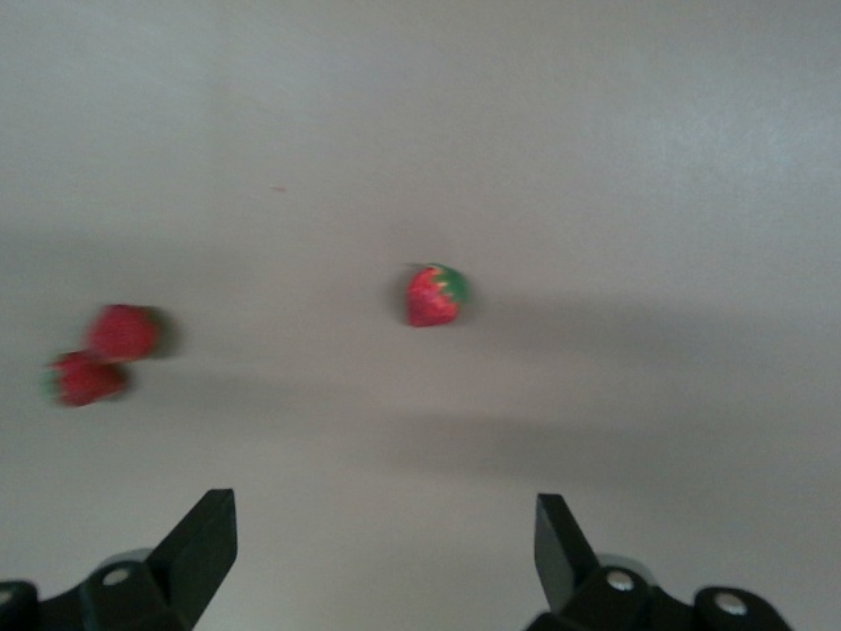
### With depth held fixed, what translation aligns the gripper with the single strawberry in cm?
Right by 1.7 centimetres / up by 5.9 centimetres

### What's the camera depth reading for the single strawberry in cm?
~26.6 centimetres

